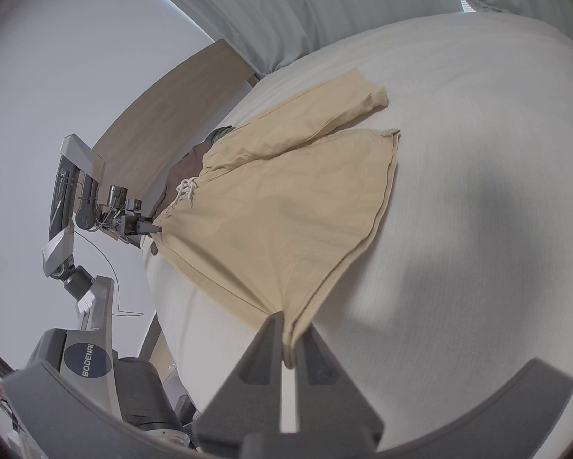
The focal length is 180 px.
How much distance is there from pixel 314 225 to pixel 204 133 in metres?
1.17

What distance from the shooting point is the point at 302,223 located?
162 mm

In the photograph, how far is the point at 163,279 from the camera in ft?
1.16

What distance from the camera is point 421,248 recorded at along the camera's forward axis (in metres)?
0.11

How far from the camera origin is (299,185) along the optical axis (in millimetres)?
200

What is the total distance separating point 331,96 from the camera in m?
0.28

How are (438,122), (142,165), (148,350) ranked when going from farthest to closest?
1. (148,350)
2. (142,165)
3. (438,122)

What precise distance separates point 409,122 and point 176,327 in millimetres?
429

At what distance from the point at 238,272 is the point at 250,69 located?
1589mm

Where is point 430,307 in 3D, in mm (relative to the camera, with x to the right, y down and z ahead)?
(91, 50, 89)

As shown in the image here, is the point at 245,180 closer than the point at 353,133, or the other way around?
the point at 353,133

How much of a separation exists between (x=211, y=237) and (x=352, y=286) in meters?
0.19

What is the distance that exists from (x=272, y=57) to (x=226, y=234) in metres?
1.44

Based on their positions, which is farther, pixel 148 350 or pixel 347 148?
pixel 148 350

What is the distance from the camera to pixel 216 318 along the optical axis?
0.20 meters

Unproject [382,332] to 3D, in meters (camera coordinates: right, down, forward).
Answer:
(0.063, 0.069, 0.101)

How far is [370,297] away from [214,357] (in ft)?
0.59

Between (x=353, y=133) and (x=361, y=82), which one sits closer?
(x=353, y=133)

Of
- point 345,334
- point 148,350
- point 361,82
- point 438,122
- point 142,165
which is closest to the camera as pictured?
point 345,334

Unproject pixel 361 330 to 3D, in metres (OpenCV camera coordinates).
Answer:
(0.052, 0.070, 0.110)

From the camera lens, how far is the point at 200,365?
17.5cm

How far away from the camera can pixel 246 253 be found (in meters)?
0.18

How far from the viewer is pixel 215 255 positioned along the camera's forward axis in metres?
0.21
